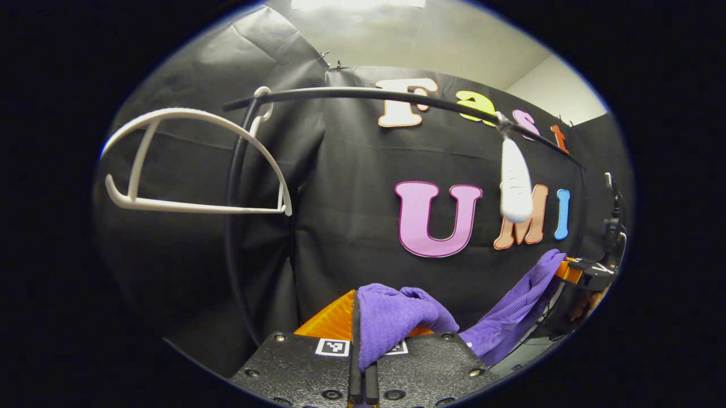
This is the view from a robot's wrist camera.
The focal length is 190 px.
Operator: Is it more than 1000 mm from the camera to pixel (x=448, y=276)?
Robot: no
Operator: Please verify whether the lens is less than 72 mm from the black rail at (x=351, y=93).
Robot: no
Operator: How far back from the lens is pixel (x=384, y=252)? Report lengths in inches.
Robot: roughly 22.4 in
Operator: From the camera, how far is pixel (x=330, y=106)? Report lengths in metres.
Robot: roughly 0.611 m
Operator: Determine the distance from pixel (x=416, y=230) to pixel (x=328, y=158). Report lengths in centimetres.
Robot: roughly 40.1 cm
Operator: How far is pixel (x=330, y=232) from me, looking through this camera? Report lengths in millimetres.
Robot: roughly 570 mm
